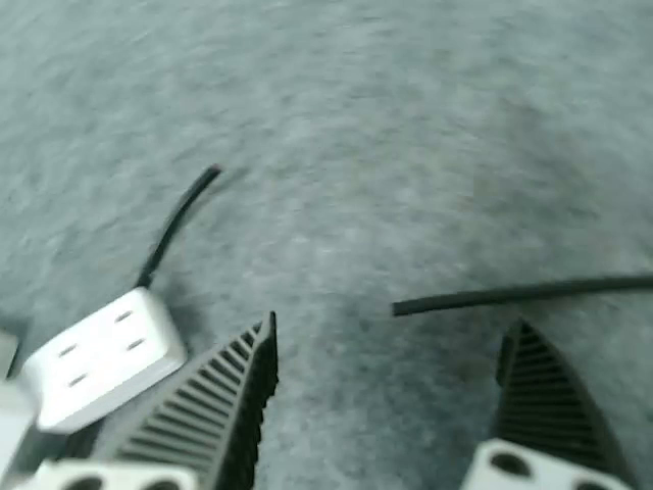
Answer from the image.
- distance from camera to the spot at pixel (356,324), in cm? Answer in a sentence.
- I'd say 15.1 centimetres.
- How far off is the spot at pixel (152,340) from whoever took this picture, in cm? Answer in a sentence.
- It's about 14.4 centimetres away.
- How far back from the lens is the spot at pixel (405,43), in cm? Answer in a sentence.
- That's 18.5 centimetres.
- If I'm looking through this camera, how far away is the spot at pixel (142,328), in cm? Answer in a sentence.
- The spot at pixel (142,328) sits about 14.6 centimetres away.
